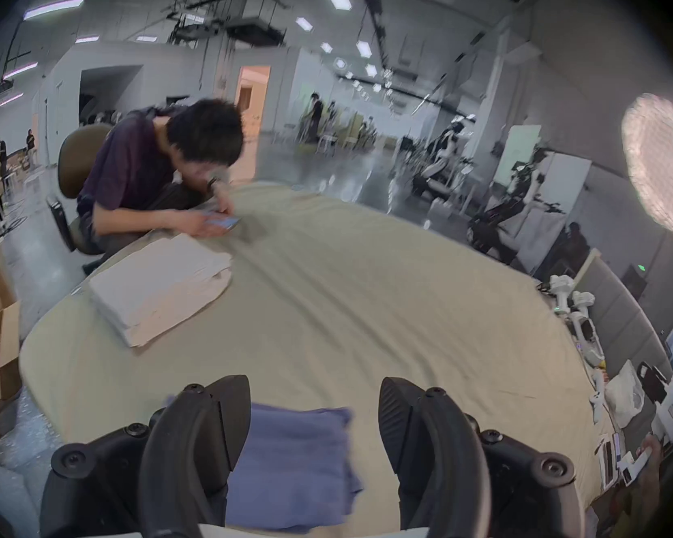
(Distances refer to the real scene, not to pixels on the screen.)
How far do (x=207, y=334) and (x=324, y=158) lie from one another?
5.90 meters

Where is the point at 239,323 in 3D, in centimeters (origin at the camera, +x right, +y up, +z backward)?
(-19.5, -10.9, -42.6)

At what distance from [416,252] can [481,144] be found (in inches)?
216.99

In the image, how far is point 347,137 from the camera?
19.285ft

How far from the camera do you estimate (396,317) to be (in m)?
0.53

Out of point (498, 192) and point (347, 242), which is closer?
point (347, 242)

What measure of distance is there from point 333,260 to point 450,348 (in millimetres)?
411

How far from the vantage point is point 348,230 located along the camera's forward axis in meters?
0.91

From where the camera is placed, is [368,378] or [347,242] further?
[347,242]

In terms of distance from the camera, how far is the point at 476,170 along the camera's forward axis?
451.0 cm

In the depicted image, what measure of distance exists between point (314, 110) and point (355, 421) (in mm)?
7032

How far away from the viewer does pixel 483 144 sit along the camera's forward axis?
4288mm

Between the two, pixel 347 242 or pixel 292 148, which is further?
pixel 292 148

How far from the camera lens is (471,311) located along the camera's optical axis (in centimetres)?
60.7

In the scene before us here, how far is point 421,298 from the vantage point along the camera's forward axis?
2.011 feet

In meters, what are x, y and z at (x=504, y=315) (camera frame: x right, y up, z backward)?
(0.559, -0.143, -0.625)

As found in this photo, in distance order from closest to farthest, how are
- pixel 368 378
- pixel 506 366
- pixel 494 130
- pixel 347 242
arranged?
1. pixel 368 378
2. pixel 506 366
3. pixel 347 242
4. pixel 494 130

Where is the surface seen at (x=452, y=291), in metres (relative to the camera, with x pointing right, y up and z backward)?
(0.373, -0.067, -0.677)

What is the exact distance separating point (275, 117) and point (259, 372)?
7.06m

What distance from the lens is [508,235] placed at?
225.1cm

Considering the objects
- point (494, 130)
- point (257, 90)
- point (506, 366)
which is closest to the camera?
point (506, 366)

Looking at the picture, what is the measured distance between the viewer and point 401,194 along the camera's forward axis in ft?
13.41

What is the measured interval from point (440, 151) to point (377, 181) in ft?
5.07
